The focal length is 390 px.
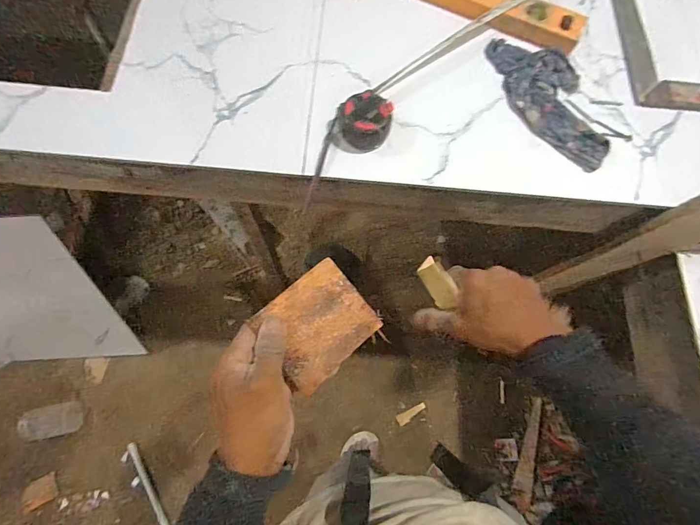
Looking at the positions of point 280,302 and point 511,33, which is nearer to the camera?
point 280,302

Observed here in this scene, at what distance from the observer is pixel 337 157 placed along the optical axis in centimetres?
52.5

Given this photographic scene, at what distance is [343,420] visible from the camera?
1.266 metres

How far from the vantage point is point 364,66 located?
58.0 centimetres

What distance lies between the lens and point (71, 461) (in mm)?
1167

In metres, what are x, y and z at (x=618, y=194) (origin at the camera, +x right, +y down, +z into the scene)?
(0.372, -0.094, 0.548)

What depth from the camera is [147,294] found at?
129.0cm

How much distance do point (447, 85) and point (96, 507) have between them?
4.836 ft

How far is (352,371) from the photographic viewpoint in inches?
51.22

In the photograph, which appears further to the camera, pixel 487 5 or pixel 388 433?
pixel 388 433

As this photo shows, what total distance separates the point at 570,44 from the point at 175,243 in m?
1.244

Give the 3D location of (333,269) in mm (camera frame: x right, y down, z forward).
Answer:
(-16, 7, 362)

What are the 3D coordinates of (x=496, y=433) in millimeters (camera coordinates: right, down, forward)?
(470, 552, 1250)

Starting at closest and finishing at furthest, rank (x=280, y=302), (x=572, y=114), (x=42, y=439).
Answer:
(x=280, y=302)
(x=572, y=114)
(x=42, y=439)

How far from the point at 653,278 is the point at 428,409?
30.38 inches

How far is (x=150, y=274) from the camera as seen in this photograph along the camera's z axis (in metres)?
1.312

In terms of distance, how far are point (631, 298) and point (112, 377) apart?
1463mm

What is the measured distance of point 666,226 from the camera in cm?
56.9

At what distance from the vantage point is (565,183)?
0.555 meters

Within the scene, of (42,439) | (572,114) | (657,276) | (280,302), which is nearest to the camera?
(280,302)

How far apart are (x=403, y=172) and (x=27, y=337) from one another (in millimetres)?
1348

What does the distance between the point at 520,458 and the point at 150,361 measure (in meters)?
1.255
